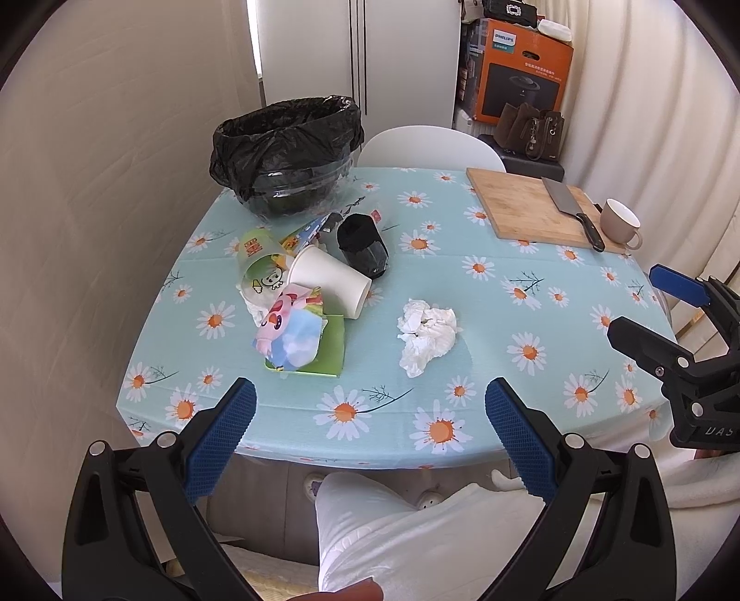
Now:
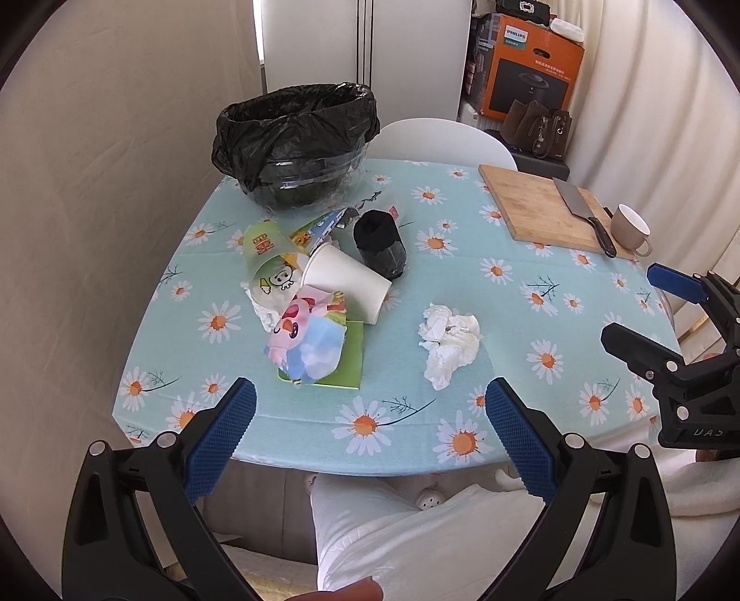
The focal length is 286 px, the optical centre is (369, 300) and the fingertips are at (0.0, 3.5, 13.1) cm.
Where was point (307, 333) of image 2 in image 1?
[289, 324]
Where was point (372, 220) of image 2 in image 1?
[353, 223]
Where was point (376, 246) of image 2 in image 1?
[356, 246]
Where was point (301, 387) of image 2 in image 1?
[285, 376]
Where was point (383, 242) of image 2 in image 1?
[363, 242]
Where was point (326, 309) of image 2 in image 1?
[305, 301]
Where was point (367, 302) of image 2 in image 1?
[347, 298]
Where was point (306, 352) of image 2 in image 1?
[287, 342]
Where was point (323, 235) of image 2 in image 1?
[309, 238]
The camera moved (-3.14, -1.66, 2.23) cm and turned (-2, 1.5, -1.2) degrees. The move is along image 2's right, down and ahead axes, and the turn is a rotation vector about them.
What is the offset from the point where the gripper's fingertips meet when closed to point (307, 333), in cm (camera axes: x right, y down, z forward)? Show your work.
Same point in image 1: (289, 324)
Lens distortion: too large to triangulate
Estimated depth ≈ 24.8 cm
Right of the camera = (x - centre x) * depth / focal length = (307 - 369) * 24.8 / 286 = -5.4 cm
Down from the camera = (y - centre y) * depth / focal length = (333 - 300) * 24.8 / 286 = 2.9 cm
Offset = (right, down, depth) - fingertips = (-5.4, 2.9, 24.8) - (0.0, 3.5, 13.1) = (-5.4, -0.6, 11.7) cm
Would the fingertips close on that exact spot? no
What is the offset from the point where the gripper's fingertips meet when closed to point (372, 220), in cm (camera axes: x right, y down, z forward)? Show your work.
Same point in image 1: (353, 223)
Lens distortion: small
With the camera's turn undone = (353, 223) rotated by (2, -1.5, 1.2) degrees = (347, 212)
Shift in x = 347 - 372 = -25 px
Pixels from centre = 347 - 369 = -22 px
Depth = (focal length * move right - pixels from centre * move ahead) / shift = (286 * (-3.14) - (-22) * 2.23) / (-25) = (-898.04 - (-49.06)) / (-25) = -848.98 / (-25) = 34.0 cm
Right of the camera ≈ 0.4 cm
Down from the camera ≈ -9.8 cm
Offset = (right, down, depth) - fingertips = (0.4, -9.8, 34.0) - (0.0, 3.5, 13.1) = (0.4, -13.3, 20.9) cm
Would the fingertips close on that exact spot? no
